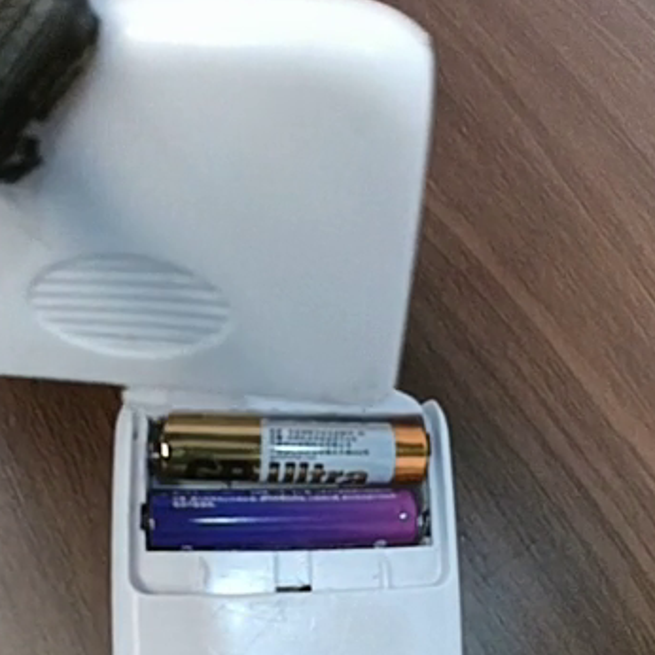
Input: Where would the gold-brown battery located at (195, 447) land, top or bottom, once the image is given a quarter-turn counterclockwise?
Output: bottom
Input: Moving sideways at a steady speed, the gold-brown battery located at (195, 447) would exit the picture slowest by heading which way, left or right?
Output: right
